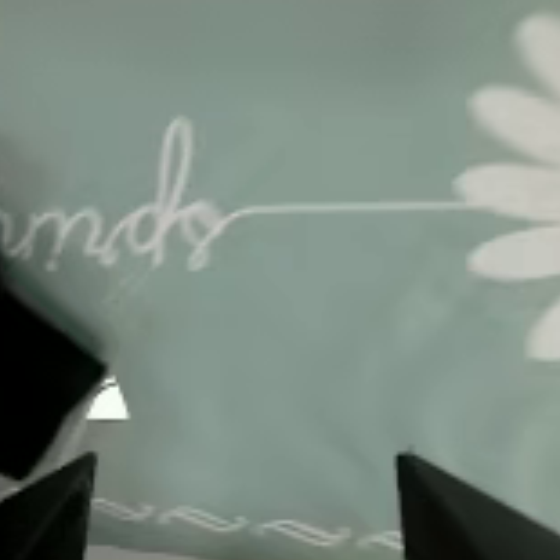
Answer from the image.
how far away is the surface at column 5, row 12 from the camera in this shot 23.6 centimetres.
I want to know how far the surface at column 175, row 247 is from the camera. 25.3 centimetres.
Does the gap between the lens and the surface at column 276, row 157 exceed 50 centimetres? No.
